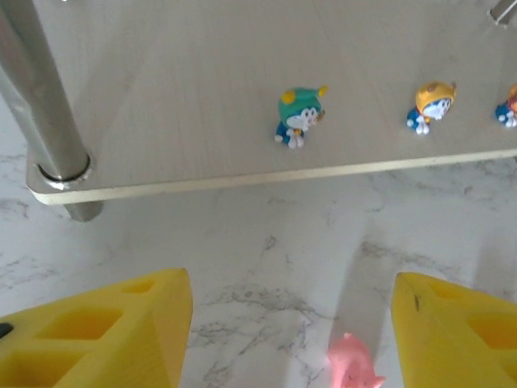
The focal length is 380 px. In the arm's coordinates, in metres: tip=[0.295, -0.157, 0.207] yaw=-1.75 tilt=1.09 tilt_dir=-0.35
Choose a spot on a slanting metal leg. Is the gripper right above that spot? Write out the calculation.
Slanting metal leg: at (15, 51)
Where the gripper would land: (207, 358)
Error right in the image ≈ -0.100 m
Error up in the image ≈ 0.086 m
Image right, in the arm's axes = (cos(yaw), sin(yaw)) = (cos(-1.75), sin(-1.75)) = (-0.178, -0.984)
Image up, in the arm's axes = (-sin(yaw), cos(yaw)) = (0.984, -0.178)
Move = error right × image right + error up × image up = -0.100 × (-0.178, -0.984) + 0.086 × (0.984, -0.178) = (0.102, 0.083) m
Target = tip + move = (0.295, -0.157) + (0.102, 0.083) = (0.397, -0.074) m
Distance to move = √(0.102² + 0.083²) = 0.132 m
Lined up (within 0.02 m)? 0.132 ≥ 0.02, so no
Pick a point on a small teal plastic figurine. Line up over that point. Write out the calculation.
Small teal plastic figurine: at (301, 110)
Where the gripper would land: (207, 358)
Error right in the image ≈ 0.032 m
Error up in the image ≈ 0.139 m
Image right, in the arm's axes = (cos(yaw), sin(yaw)) = (cos(-1.75), sin(-1.75)) = (-0.178, -0.984)
Image up, in the arm's axes = (-sin(yaw), cos(yaw)) = (0.984, -0.178)
Move = error right × image right + error up × image up = 0.032 × (-0.178, -0.984) + 0.139 × (0.984, -0.178) = (0.131, -0.056) m
Target = tip + move = (0.295, -0.157) + (0.131, -0.056) = (0.426, -0.213) m
Distance to move = √(0.131² + (-0.056)²) = 0.142 m
Lined up to begin with (within 0.02 m)? 0.142 ≥ 0.02, so no
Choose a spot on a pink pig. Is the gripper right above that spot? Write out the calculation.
Pink pig: at (354, 380)
Where the gripper would land: (207, 358)
Error right in the image ≈ 0.096 m
Error up in the image ≈ -0.011 m
Image right, in the arm's axes = (cos(yaw), sin(yaw)) = (cos(-1.75), sin(-1.75)) = (-0.178, -0.984)
Image up, in the arm's axes = (-sin(yaw), cos(yaw)) = (0.984, -0.178)
Move = error right × image right + error up × image up = 0.096 × (-0.178, -0.984) + (-0.011) × (0.984, -0.178) = (-0.028, -0.093) m
Target = tip + move = (0.295, -0.157) + (-0.028, -0.093) = (0.267, -0.250) m
Distance to move = √((-0.028)² + (-0.093)²) = 0.097 m
Lined up (within 0.02 m)? 0.097 ≥ 0.02, so no
